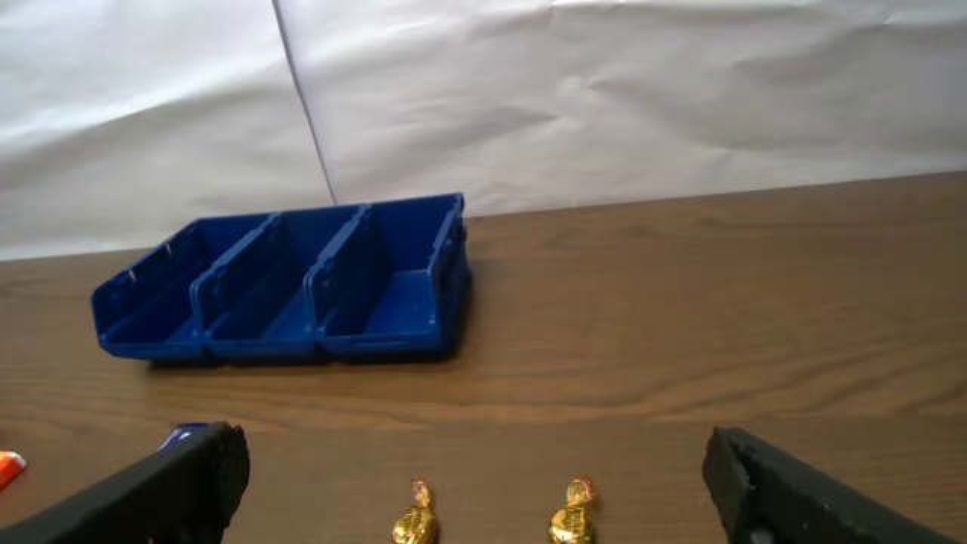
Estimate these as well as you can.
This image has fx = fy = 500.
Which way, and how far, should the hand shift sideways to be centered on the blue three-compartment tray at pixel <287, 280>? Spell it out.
Twenty centimetres to the left.
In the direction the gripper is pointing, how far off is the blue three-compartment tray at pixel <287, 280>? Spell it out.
Thirty-six centimetres.
